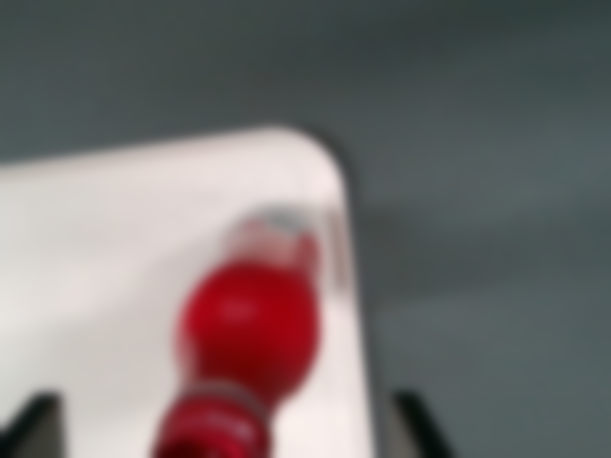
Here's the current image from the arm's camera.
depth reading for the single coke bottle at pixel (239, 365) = 0.166 m
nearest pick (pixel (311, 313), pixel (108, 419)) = pixel (311, 313)
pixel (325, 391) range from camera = 0.314 m
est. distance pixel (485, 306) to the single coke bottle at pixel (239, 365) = 0.180 m
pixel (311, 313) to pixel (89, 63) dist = 0.175 m
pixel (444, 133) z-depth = 0.285 m
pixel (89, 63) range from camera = 0.275 m
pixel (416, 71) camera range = 0.278 m
